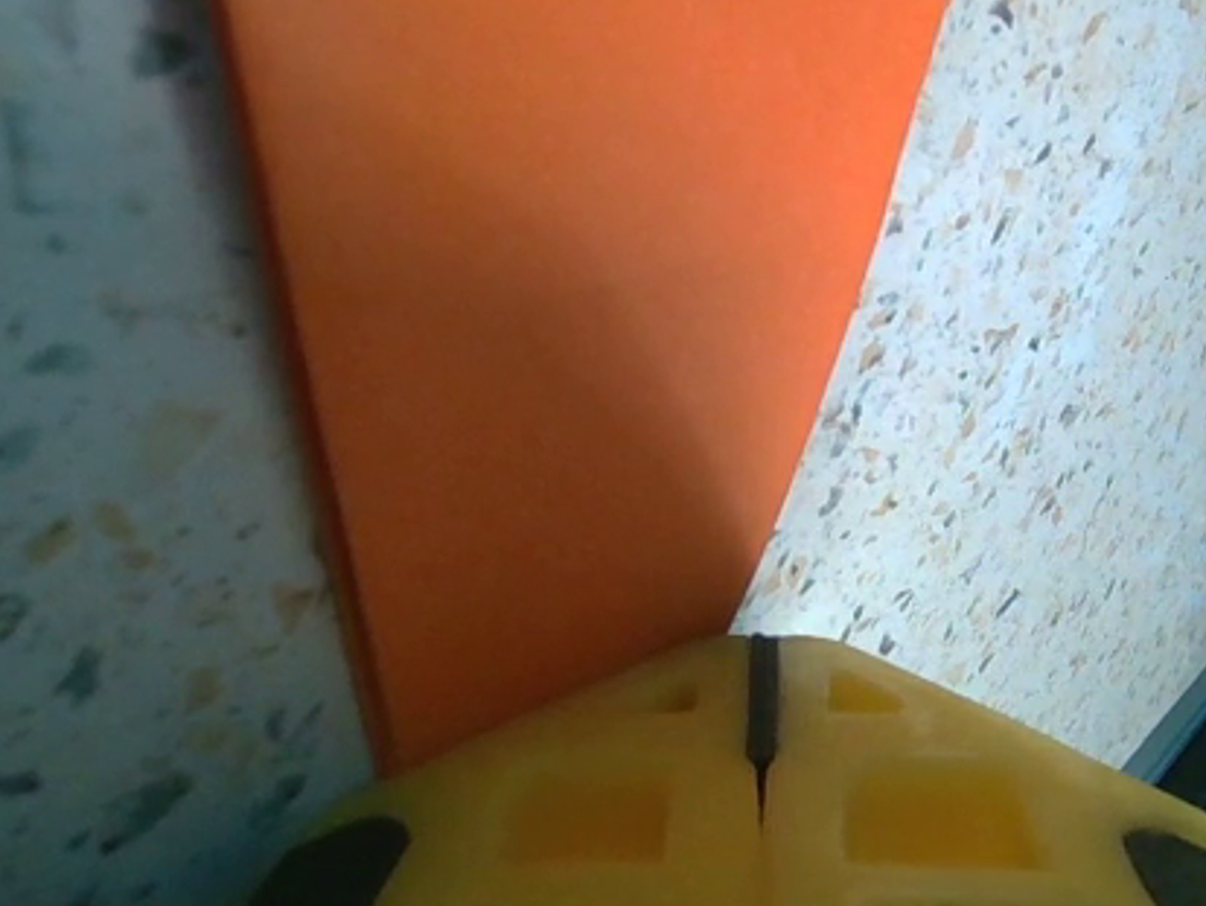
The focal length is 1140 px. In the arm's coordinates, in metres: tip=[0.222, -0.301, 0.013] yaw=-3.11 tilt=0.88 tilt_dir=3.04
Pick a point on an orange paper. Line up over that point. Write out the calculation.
Orange paper: at (601, 112)
Going straight down, the gripper lands at: (719, 670)
Gap right in the image ≈ -0.009 m
Gap up in the image ≈ 0.054 m
Image right, in the arm's axes = (cos(yaw), sin(yaw)) = (cos(-3.11), sin(-3.11)) = (-1.000, -0.032)
Image up, in the arm's axes = (-sin(yaw), cos(yaw)) = (0.032, -1.000)
Move = gap right * image right + gap up * image up = -0.009 * (-1.000, -0.032) + 0.054 * (0.032, -1.000) = (0.011, -0.054) m
Target = tip + move = (0.222, -0.301) + (0.011, -0.054) = (0.233, -0.355) m
Distance to move = sqrt(0.011^2 + (-0.054)^2) = 0.055 m
Lined up to begin with (within 0.02 m)? 0.055 >= 0.02, so no
